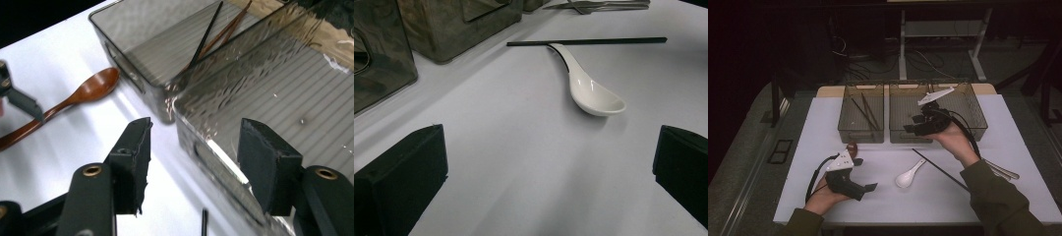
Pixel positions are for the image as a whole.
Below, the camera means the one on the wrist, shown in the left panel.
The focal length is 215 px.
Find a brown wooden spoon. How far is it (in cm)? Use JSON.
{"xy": [58, 105], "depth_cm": 28.1}
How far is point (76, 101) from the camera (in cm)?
28.5
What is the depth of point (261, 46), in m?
0.221
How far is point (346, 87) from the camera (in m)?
0.267
